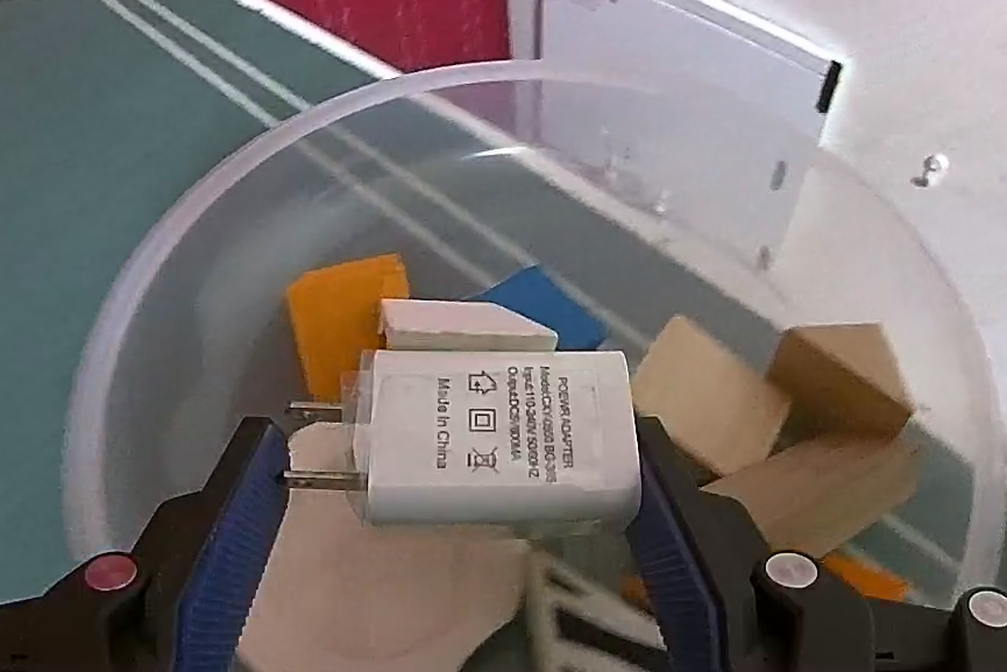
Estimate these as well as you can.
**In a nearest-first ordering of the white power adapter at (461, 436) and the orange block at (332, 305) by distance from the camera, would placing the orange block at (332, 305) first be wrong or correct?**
Wrong

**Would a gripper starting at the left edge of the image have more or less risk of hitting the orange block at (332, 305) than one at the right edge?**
More

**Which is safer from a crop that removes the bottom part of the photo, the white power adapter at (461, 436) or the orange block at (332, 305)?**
The orange block

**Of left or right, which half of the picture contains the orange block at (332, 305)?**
Left

